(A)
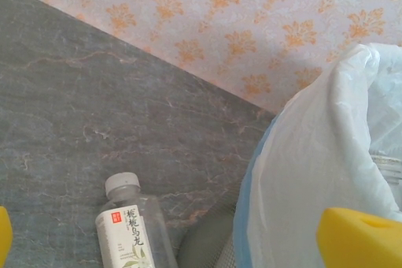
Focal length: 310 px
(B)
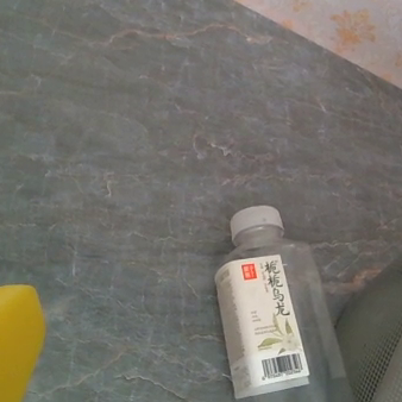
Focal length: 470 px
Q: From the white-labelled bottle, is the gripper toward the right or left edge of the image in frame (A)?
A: right
